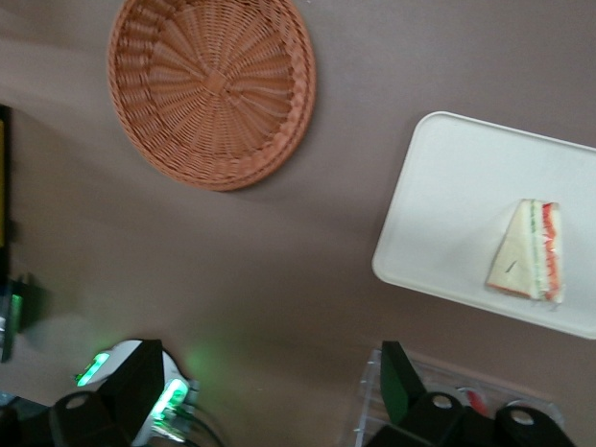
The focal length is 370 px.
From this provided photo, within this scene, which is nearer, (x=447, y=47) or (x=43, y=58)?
(x=447, y=47)

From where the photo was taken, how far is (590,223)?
1.687ft

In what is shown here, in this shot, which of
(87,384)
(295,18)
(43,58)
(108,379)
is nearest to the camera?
(108,379)

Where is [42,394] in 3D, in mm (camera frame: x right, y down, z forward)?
(-548, 368, 800)

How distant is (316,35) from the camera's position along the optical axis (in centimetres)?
50.7

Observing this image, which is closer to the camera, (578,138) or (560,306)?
(578,138)

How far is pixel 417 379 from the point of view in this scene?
116 millimetres

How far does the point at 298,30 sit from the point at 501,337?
1.789 feet

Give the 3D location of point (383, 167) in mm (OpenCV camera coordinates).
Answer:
(125, -82, 542)

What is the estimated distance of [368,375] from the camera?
646 millimetres

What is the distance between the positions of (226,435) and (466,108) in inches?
28.81

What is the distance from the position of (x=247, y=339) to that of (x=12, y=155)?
51.5 centimetres

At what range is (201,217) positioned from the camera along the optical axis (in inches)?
24.27

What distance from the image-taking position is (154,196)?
2.035 feet

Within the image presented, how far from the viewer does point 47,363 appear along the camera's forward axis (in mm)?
771

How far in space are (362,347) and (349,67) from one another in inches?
17.59

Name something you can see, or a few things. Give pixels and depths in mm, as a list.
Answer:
- sandwich (530, 250): 476 mm
- basket (213, 85): 537 mm
- tray (454, 212): 542 mm

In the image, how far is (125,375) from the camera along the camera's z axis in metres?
0.119
